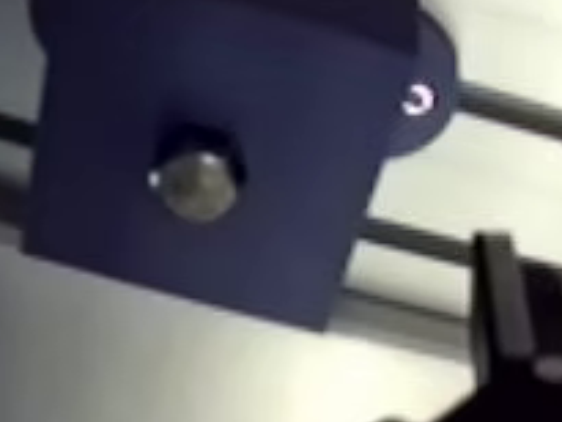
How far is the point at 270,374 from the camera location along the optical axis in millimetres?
334

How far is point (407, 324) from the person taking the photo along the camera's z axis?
325 mm

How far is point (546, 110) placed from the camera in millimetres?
293

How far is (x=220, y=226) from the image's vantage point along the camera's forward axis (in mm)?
231

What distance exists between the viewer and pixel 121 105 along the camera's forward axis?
0.218m

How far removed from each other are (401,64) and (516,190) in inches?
4.15

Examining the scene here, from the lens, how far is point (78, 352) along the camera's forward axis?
0.337 meters

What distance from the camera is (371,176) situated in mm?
221

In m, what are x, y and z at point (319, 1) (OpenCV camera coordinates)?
(0.008, -0.044, 0.216)

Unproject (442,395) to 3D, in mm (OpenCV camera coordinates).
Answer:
(51, 60, 332)

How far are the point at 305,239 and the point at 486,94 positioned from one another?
0.292 ft

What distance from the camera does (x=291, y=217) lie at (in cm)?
22.8

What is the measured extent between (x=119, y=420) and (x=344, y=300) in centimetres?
9.1

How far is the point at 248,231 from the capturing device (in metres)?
0.232

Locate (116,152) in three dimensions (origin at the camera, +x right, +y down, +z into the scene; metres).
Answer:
(-0.035, -0.012, 0.224)
